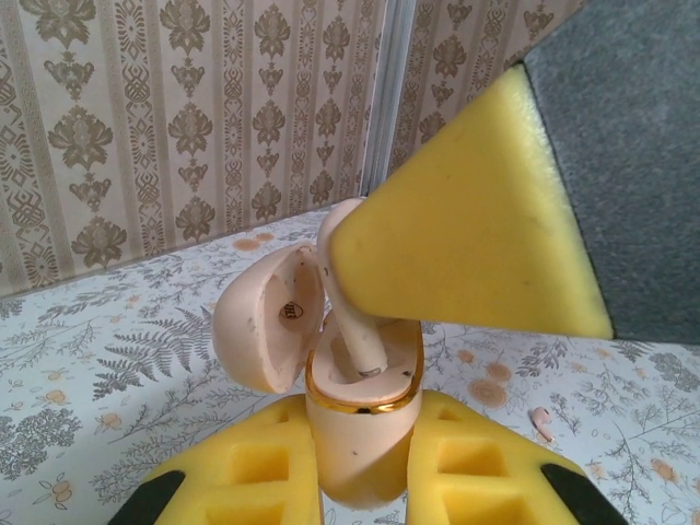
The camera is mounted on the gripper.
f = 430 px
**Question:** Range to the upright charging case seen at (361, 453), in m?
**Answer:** The camera is 0.071m from the upright charging case seen at (361, 453).

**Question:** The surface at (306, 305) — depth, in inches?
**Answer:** Maybe 4.2in.

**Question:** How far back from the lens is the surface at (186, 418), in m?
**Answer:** 0.365m or so.

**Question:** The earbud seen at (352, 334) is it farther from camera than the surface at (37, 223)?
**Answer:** no

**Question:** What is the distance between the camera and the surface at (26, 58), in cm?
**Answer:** Maybe 43.3cm.

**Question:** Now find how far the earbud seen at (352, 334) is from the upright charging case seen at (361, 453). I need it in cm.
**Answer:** approx 2.0cm

